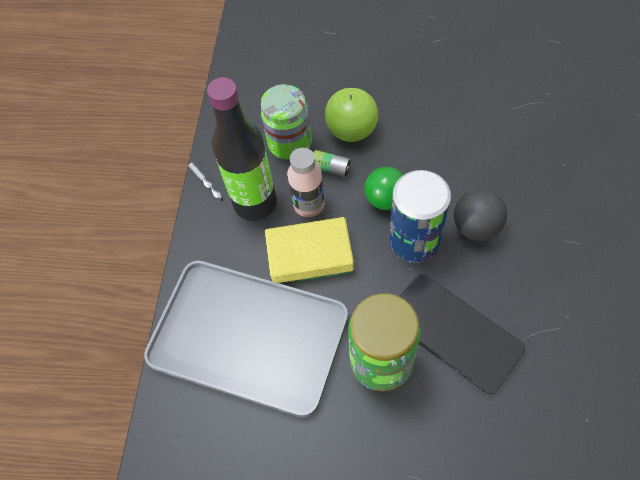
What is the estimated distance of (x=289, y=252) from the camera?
0.81 meters

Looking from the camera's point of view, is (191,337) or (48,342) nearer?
(191,337)

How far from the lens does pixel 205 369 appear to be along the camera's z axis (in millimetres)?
775

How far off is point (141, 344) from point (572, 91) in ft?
3.76

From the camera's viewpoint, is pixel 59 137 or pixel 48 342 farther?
pixel 59 137

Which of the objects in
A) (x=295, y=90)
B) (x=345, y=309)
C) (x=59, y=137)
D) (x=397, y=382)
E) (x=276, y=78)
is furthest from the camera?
(x=59, y=137)

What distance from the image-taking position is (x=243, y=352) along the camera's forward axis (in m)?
0.78

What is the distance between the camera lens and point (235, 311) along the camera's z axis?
80.6 cm

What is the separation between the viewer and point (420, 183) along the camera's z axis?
0.74m

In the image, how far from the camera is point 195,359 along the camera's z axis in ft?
2.56

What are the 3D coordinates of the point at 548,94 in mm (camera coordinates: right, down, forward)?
(337, -215, 936)

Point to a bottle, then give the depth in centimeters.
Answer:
(240, 154), 73.8 centimeters

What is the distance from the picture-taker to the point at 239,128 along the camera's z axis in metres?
0.72

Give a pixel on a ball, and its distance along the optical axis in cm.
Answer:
(480, 214), 78.1 cm

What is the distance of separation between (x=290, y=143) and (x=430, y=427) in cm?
40.7

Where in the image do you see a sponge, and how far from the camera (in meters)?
(309, 251), 0.807 meters

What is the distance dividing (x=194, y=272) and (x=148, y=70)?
4.410 ft

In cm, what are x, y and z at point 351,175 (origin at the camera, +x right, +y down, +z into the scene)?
(4.4, -8.9, 89.1)

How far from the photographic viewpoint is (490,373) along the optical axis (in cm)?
74.5

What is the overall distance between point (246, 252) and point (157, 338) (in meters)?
0.15
